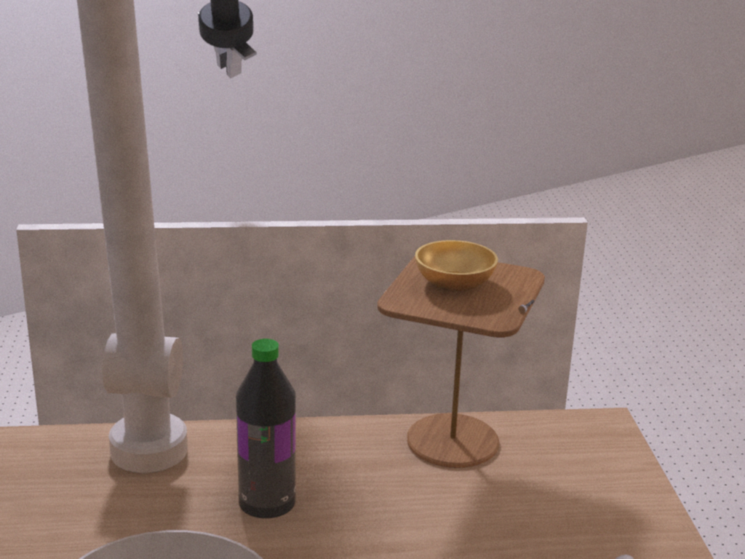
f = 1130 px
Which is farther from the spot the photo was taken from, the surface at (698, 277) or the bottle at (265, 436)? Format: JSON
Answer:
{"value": "surface at (698, 277)"}
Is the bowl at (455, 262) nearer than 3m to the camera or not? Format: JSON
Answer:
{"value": true}
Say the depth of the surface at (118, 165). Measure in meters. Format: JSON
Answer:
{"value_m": 1.20}
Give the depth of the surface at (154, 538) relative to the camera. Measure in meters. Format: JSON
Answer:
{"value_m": 1.21}
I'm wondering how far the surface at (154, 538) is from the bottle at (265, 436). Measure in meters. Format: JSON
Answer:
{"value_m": 0.16}
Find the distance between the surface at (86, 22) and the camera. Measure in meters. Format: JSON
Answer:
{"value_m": 1.12}
